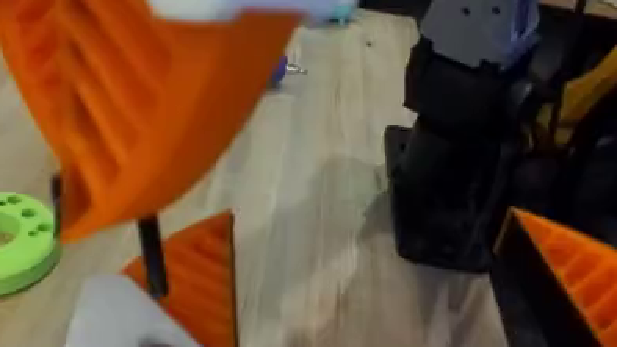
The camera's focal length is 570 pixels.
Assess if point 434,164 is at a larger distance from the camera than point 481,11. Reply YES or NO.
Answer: YES
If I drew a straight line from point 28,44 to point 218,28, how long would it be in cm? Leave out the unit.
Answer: 5.6
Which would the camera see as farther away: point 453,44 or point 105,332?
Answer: point 453,44
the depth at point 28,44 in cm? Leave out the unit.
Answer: 10.7
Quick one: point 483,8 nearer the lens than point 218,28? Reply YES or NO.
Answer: NO
